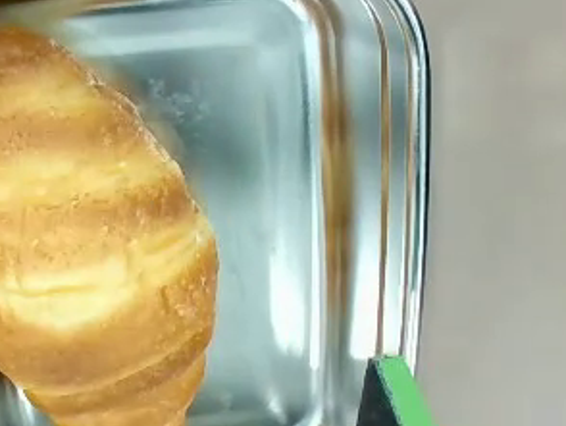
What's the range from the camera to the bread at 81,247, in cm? roughly 15.9 cm
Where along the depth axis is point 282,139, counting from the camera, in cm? roughly 20.6 cm
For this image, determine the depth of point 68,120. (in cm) roughly 16.1 cm
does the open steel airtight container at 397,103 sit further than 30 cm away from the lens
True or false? false
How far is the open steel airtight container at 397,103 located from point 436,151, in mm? roughly 63 mm
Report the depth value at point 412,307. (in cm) roughly 17.7 cm
